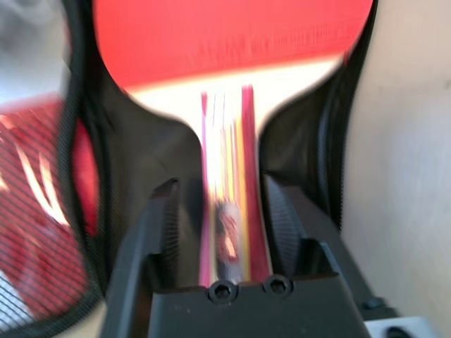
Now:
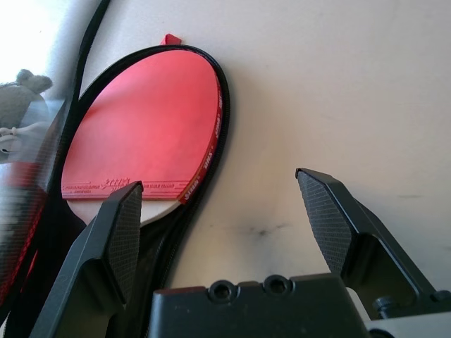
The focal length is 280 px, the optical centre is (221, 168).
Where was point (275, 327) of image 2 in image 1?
on the gripper
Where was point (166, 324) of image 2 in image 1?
on the gripper
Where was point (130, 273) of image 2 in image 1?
on the gripper
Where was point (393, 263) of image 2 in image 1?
on the gripper
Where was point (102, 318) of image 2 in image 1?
on the gripper
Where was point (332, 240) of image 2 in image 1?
on the gripper
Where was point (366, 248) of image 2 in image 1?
on the gripper
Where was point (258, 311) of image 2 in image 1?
on the gripper
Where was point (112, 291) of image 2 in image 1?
on the gripper
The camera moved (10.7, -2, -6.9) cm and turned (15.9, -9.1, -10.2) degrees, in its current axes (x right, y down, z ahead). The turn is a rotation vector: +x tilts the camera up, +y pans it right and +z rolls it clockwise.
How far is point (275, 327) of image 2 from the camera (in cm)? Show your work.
Same point in image 1: it moves with the camera, so can't triangulate
Depth by eye ≈ 5.4 cm
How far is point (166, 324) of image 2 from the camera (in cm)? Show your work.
Same point in image 1: it moves with the camera, so can't triangulate
Depth by eye ≈ 5.8 cm
